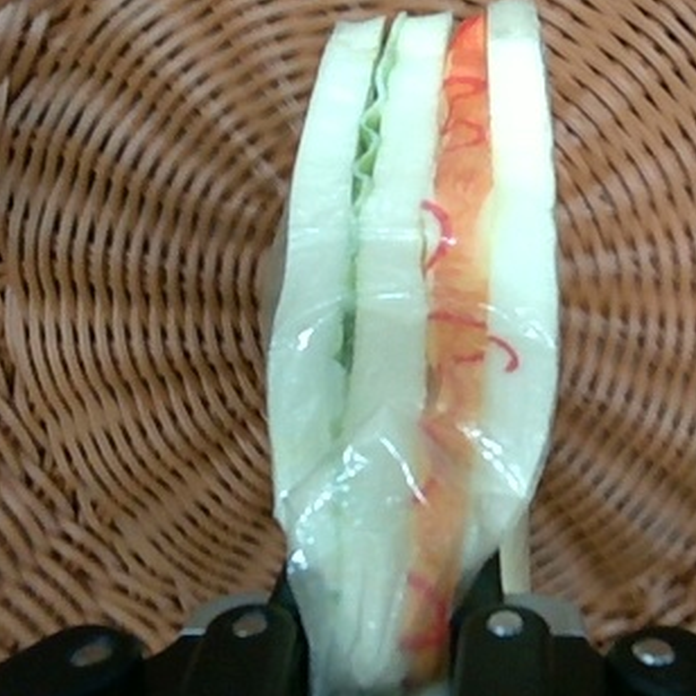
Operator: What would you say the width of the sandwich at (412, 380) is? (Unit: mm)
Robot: about 47 millimeters
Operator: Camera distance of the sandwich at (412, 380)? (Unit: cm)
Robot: about 13.9 centimeters
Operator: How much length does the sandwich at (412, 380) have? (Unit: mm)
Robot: about 118 millimeters
